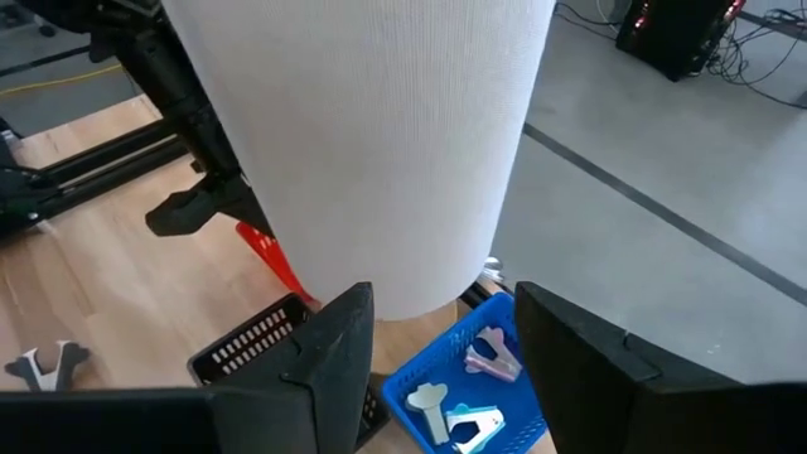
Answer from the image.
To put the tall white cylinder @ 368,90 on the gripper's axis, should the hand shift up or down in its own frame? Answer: You'd move up.
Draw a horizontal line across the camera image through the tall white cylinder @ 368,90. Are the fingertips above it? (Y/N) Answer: N.
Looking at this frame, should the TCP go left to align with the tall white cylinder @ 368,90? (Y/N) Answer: Y
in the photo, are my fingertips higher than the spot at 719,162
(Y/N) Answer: N.
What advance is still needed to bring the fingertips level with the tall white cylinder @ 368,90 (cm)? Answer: 4.3 cm along the approach axis.
